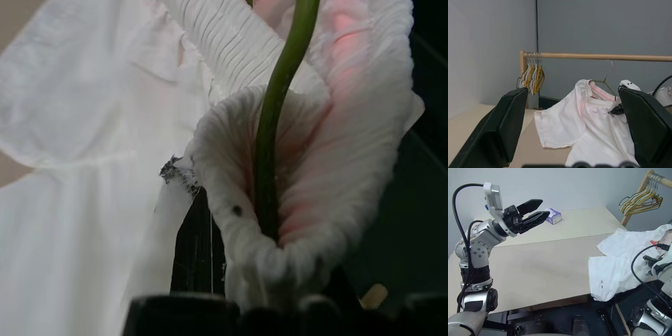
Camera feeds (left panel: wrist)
Input: Which has the larger distance to the camera, the spot at (43,185) or the spot at (343,211)?
Output: The spot at (43,185)
Input: please estimate depth for the spot at (56,161)
Output: 266 millimeters
Input: The spot at (317,306) and the spot at (19,137): which of them is farther from the lens?
Output: The spot at (19,137)
Input: Which sits further from the lens, the spot at (100,195) or the spot at (52,39)?
Output: The spot at (52,39)
Input: What distance separates the spot at (100,195) from the spot at (52,39)?
Output: 190 millimeters
